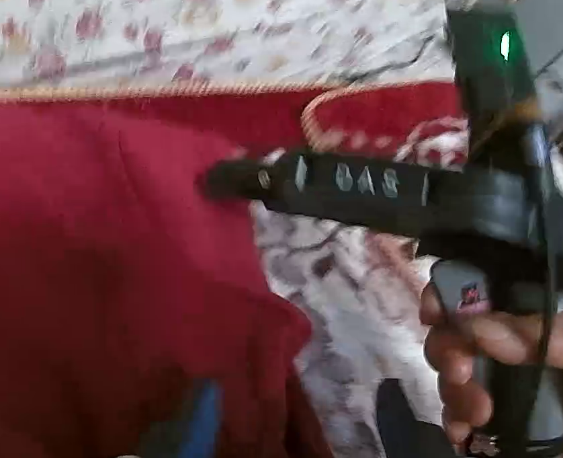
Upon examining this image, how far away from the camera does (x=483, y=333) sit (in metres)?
0.133

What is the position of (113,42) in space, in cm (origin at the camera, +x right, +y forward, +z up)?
(-15.2, 33.1, 17.6)

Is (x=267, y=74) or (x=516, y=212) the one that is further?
(x=267, y=74)

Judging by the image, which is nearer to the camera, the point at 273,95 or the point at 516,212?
the point at 516,212

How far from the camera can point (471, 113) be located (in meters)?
0.143

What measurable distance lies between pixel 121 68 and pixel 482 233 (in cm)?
34.9

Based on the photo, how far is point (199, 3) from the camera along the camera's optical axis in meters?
0.368

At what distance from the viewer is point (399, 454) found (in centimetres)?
8.1

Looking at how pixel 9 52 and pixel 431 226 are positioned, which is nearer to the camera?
pixel 431 226

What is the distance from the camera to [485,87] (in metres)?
0.140

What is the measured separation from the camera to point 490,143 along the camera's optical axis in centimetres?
13.9

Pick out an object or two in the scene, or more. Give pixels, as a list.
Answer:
- dark red garment (85,309)

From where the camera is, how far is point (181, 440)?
0.081 m

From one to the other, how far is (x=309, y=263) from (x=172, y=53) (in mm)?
246

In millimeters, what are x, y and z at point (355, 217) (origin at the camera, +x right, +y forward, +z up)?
(25, 139, 4)

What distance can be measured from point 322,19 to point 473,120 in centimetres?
39.3

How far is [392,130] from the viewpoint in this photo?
0.464m

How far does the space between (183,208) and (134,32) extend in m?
0.235
